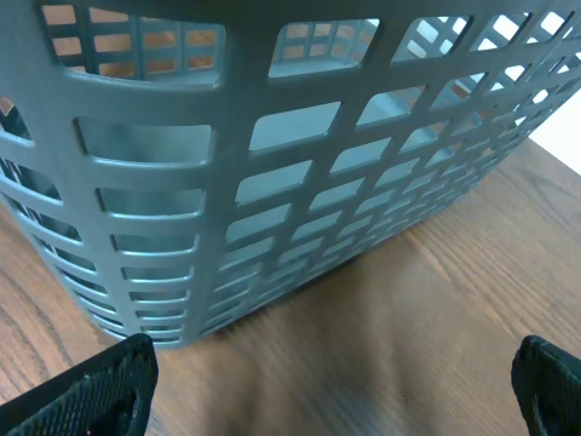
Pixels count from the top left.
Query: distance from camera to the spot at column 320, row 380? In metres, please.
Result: roughly 0.271 m
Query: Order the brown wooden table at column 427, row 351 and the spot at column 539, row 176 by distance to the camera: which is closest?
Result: the brown wooden table at column 427, row 351
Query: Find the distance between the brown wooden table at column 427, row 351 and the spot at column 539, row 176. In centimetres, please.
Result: roughly 34.6 cm
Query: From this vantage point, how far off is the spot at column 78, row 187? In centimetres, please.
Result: roughly 9.6 cm
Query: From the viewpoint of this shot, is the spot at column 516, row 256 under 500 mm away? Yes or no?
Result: yes
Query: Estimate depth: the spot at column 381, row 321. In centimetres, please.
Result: roughly 31.0 cm
